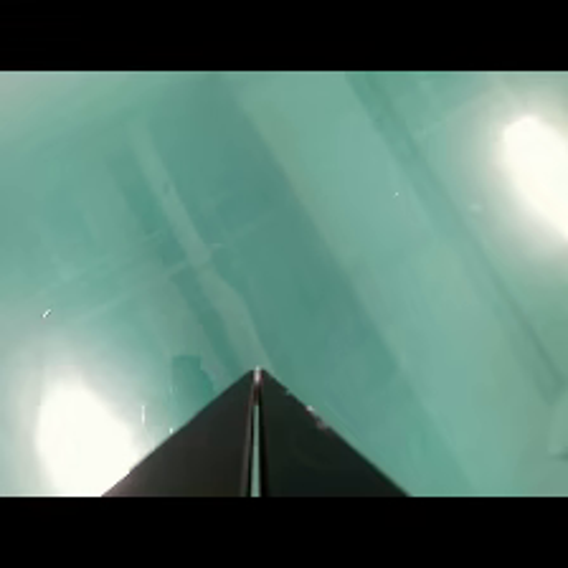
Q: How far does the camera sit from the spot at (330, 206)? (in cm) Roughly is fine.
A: 49 centimetres.
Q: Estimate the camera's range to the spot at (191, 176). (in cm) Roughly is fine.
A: 50 centimetres.
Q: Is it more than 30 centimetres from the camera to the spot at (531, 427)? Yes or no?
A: Yes.
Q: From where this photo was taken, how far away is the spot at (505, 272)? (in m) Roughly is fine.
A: 0.49 metres.
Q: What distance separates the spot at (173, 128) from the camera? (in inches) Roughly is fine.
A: 20 inches.
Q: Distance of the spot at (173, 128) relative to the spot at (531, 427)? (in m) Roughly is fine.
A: 0.37 metres.
